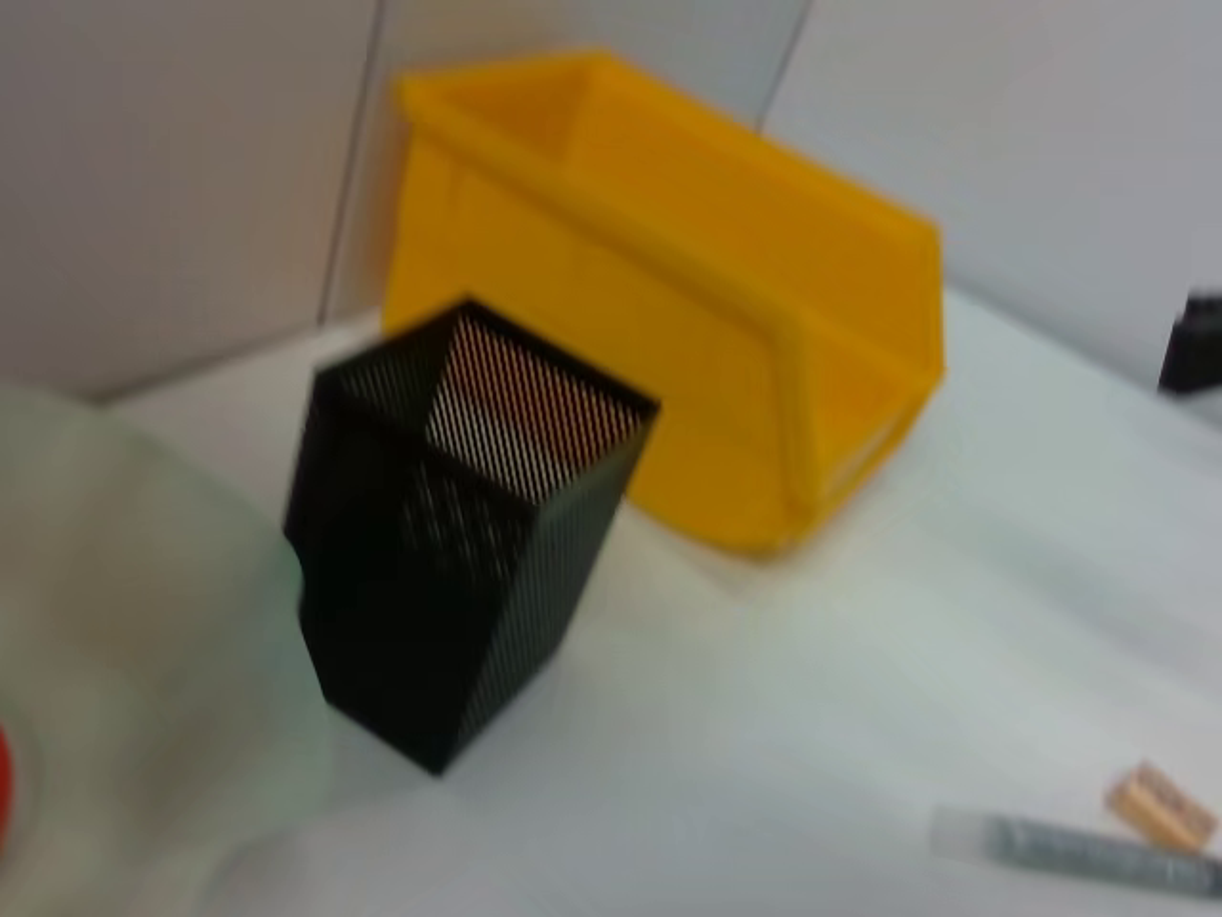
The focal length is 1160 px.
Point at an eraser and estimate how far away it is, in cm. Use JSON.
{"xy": [1161, 807], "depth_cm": 41.2}
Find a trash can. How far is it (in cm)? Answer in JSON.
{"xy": [669, 289], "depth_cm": 42.2}
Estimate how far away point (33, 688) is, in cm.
32.3
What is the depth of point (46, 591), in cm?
33.5
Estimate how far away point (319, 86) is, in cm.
41.8
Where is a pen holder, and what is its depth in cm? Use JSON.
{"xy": [459, 554], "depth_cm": 30.2}
